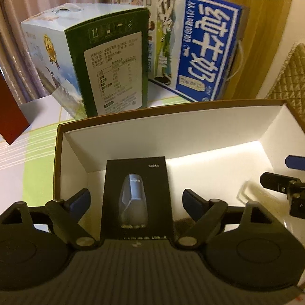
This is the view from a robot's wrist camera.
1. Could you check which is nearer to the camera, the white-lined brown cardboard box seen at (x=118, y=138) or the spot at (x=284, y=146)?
I'd say the white-lined brown cardboard box seen at (x=118, y=138).
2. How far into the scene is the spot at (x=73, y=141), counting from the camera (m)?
0.189 m from the camera.
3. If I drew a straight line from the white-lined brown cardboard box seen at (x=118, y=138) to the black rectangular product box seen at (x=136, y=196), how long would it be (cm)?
7.2 cm
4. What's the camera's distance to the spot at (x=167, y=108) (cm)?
Depth: 18.8 cm.
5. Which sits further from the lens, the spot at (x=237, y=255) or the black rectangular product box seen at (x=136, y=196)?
That would be the black rectangular product box seen at (x=136, y=196).
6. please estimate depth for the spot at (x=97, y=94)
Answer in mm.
225 mm from the camera.
